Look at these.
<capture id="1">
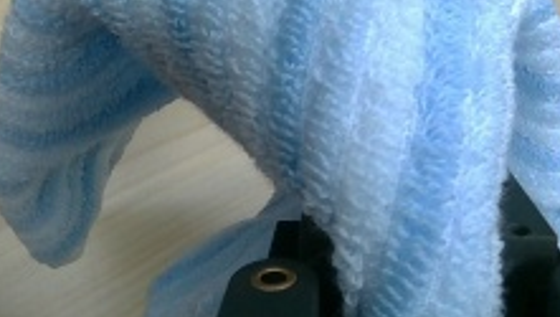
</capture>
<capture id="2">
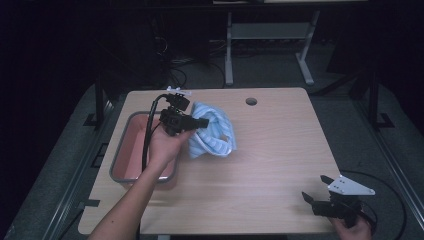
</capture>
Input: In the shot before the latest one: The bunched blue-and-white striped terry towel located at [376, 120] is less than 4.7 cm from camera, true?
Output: No
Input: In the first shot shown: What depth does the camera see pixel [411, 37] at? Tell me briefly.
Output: From the lens, pixel [411, 37] is about 7.5 cm away.
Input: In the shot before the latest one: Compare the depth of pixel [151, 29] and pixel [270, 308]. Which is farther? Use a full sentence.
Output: Given pixel [151, 29] and pixel [270, 308], the farther one from the lens is pixel [151, 29].
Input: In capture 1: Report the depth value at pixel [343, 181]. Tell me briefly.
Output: Pixel [343, 181] has a depth from the camera of 7.5 cm.
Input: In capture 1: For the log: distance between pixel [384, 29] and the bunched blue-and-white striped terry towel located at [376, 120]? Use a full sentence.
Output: The 3D distance between pixel [384, 29] and the bunched blue-and-white striped terry towel located at [376, 120] comes to 1.3 cm.
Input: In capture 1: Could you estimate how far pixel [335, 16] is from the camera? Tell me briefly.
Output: Pixel [335, 16] appears at a camera distance of 7.7 cm.
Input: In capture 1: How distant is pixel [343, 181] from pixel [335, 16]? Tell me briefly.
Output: The estimated distance from pixel [343, 181] to pixel [335, 16] is 2.3 cm.
